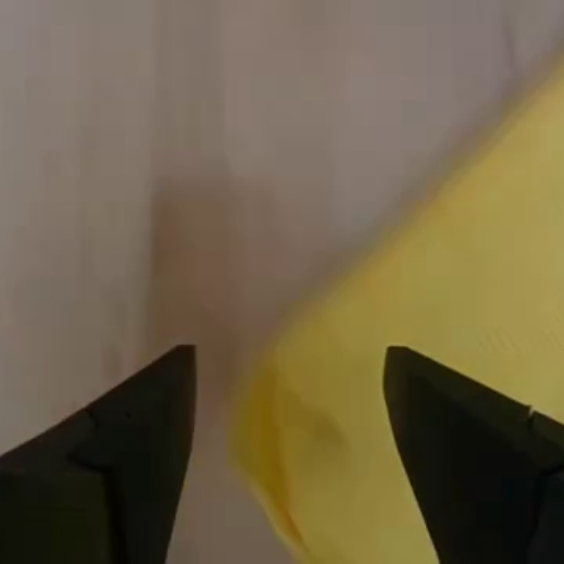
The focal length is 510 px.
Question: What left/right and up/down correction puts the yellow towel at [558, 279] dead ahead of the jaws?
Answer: 70mm right; 12mm up

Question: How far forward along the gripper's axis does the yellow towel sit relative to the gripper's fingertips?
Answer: 29mm

